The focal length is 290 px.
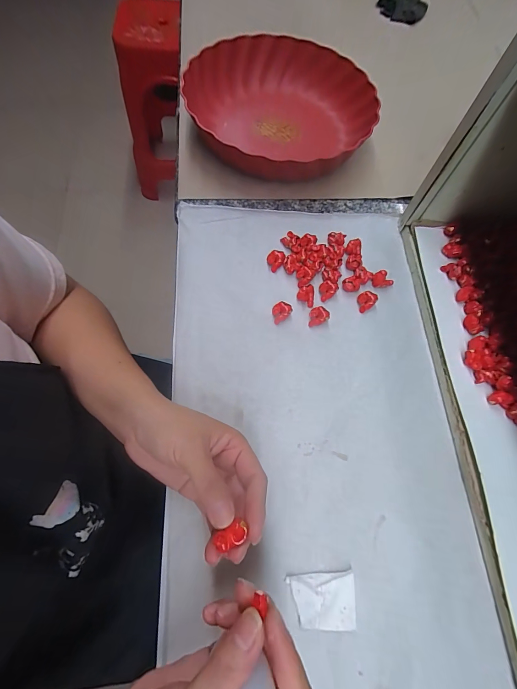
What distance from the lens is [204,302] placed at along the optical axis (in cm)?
31.8

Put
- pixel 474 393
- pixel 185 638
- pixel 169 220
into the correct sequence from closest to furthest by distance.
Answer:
pixel 185 638 → pixel 474 393 → pixel 169 220

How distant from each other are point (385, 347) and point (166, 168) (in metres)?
1.275

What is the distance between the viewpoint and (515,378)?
26.5 cm

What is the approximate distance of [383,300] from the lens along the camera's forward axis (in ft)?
1.084

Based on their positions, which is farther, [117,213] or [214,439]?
[117,213]

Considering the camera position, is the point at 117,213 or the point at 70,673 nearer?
the point at 70,673

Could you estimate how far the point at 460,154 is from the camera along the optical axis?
27.6cm

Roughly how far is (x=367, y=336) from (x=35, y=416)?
0.298m

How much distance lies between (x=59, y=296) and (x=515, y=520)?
461 millimetres

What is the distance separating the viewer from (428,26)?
607 millimetres

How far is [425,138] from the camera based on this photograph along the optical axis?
0.415 m

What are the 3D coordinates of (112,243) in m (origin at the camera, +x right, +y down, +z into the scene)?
(-0.748, -0.511, 1.543)

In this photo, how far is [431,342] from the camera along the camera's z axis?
0.300 metres

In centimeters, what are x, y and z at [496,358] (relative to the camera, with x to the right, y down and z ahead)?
(23.2, 1.4, 27.5)

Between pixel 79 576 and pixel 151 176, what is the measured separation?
1.408 metres

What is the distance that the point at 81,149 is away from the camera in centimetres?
132.6

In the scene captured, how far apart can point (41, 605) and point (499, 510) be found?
1.199 feet

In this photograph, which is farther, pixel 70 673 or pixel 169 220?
pixel 169 220

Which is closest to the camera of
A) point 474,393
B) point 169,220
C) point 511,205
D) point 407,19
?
point 474,393

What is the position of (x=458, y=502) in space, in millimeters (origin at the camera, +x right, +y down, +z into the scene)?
(181, 143, 248)

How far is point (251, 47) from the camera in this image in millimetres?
432

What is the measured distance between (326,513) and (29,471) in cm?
22.7
